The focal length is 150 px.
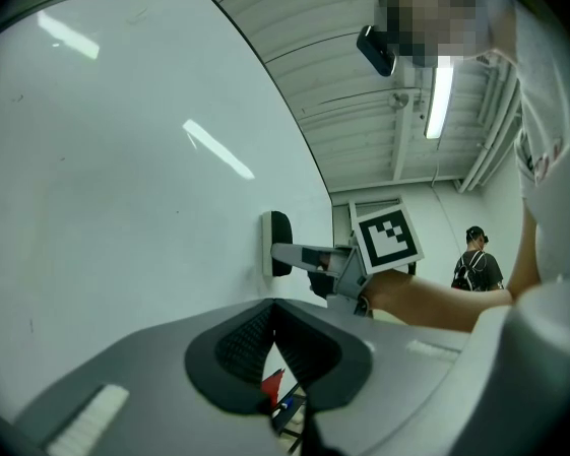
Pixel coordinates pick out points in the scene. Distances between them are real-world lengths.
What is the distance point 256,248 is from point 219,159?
0.138 metres

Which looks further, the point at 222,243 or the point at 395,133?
the point at 395,133

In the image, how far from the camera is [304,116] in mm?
1376

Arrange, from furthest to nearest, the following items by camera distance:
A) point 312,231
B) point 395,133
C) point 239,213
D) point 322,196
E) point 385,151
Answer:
1. point 385,151
2. point 395,133
3. point 322,196
4. point 312,231
5. point 239,213

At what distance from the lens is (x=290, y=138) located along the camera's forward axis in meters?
0.411

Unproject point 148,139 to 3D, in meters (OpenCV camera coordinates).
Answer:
(-0.120, -0.079, 0.095)

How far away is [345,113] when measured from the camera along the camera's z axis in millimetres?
1281

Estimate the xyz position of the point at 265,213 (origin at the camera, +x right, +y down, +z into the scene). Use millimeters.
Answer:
(-31, -23, 247)

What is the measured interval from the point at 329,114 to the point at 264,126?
4.878ft

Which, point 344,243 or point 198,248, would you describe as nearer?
point 198,248

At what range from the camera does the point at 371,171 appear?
195.3 centimetres

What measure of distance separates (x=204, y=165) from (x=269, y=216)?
0.396ft

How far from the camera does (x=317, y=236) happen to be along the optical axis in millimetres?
562

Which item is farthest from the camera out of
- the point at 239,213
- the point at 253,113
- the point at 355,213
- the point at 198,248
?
the point at 355,213

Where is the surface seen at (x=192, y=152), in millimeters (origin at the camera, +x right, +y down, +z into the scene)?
(-100, -82, 140)

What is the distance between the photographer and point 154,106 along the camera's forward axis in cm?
9.4

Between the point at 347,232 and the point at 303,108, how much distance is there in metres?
1.644

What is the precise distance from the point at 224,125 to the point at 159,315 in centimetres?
23.9

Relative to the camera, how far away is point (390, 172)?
185.4 centimetres

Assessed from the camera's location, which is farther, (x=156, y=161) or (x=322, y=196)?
(x=322, y=196)

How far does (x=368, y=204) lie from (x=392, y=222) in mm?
2314

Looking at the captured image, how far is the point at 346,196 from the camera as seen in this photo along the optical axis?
2.226 metres

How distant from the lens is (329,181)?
2.262 m
